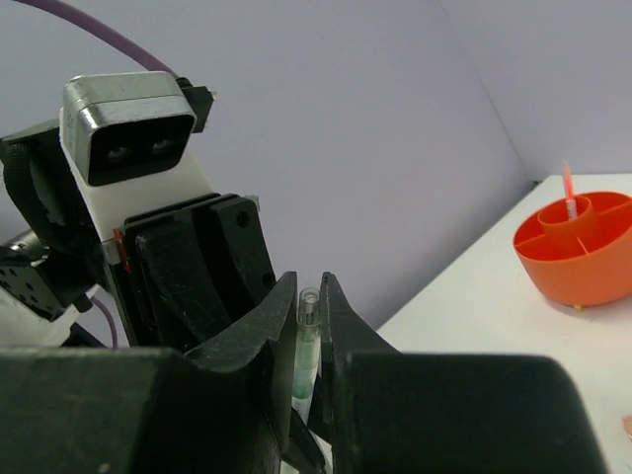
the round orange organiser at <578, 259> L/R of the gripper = Right
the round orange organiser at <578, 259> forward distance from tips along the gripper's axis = 190 mm
